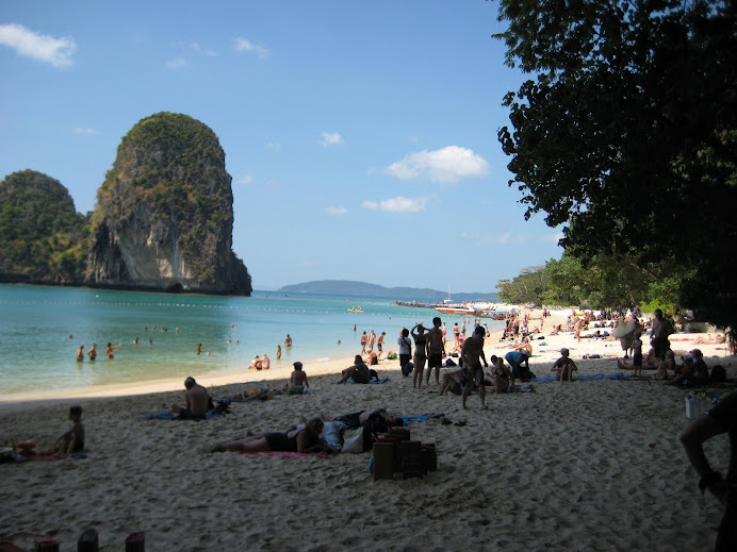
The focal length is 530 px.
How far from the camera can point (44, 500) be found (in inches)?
206

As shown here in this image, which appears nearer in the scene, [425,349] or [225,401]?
[225,401]

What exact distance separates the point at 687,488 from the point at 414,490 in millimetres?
2490

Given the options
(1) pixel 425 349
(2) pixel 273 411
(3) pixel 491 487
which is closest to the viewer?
(3) pixel 491 487

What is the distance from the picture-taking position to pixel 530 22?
743 cm

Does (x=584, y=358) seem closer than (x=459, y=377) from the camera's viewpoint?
No

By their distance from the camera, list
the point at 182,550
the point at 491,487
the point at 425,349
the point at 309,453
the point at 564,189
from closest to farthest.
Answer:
the point at 182,550 → the point at 491,487 → the point at 309,453 → the point at 564,189 → the point at 425,349

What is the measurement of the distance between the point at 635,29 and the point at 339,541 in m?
6.16

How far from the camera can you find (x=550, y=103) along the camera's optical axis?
7332 mm

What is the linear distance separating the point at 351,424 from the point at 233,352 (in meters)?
21.4

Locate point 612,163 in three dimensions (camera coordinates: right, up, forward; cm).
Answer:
(329, 152, 712)

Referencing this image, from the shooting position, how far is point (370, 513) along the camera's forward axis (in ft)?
14.9

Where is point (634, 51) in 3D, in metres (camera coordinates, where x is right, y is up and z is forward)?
(2.99, 2.53, 5.95)

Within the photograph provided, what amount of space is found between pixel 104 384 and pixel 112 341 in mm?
14883

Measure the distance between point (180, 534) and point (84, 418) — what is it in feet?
22.9

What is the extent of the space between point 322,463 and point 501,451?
212cm

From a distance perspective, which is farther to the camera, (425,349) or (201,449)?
(425,349)

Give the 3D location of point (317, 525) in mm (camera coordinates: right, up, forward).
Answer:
(-415, -2052, 4336)

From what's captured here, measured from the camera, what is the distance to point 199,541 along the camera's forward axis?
411 centimetres

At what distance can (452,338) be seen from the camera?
146 ft

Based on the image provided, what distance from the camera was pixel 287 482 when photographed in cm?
552

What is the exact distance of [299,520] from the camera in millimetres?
4469

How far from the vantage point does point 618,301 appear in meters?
26.1
